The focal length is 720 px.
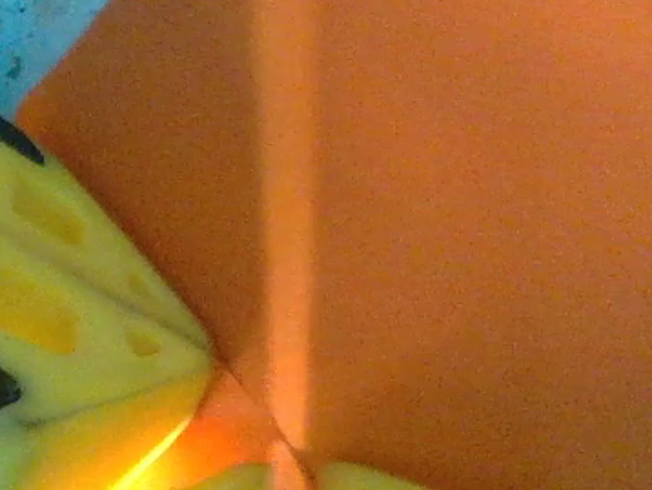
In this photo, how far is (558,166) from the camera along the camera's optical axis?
0.082 meters

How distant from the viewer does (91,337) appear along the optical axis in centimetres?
7.5

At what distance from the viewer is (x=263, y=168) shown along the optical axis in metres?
0.095

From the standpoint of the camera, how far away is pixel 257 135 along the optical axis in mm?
95

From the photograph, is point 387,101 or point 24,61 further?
point 24,61

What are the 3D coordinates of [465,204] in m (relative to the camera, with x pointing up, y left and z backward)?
(0.005, -0.017, -0.086)

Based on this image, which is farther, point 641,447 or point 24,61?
point 24,61

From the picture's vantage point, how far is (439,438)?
88 mm

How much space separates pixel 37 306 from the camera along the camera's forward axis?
7.4 cm

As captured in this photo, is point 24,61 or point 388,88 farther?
point 24,61

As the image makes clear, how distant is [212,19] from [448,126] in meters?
0.036

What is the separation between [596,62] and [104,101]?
0.218 ft

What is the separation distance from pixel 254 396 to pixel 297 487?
0.043 ft

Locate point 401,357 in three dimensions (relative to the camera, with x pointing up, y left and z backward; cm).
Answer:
(-1.4, -0.9, -9.0)

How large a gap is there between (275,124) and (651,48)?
1.77 inches

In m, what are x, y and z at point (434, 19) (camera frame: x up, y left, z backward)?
(0.027, -0.013, -0.086)

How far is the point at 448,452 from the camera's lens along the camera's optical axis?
0.289ft

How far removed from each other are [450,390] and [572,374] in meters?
0.014

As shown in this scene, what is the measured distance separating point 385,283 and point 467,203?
0.046ft

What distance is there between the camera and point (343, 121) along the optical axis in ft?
0.298

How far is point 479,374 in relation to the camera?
0.086m
